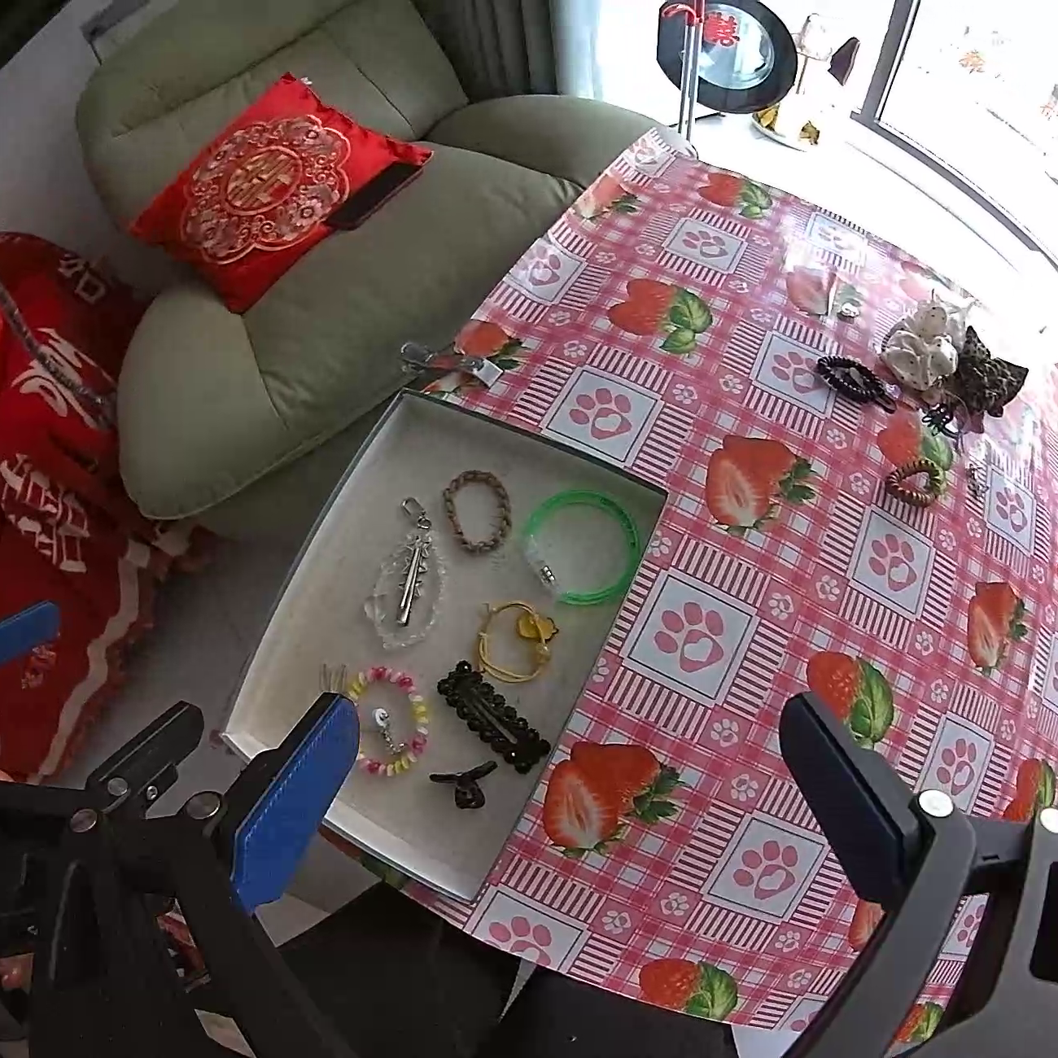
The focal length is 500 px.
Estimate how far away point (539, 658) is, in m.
0.314
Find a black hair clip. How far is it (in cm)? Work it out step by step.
Pixel: (465, 692)
Edges: (448, 674), (536, 763)
Size in pixels = sqrt((536 - 448)**2 + (763 - 674)**2) = 125 px
True size ~ 8.0 cm
Depth = focal length * true size / size in pixels = 500 * 8.0 / 125 = 32.0 cm
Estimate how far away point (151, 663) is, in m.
0.878
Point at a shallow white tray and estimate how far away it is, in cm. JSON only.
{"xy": [407, 820], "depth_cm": 28.9}
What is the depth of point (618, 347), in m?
0.387
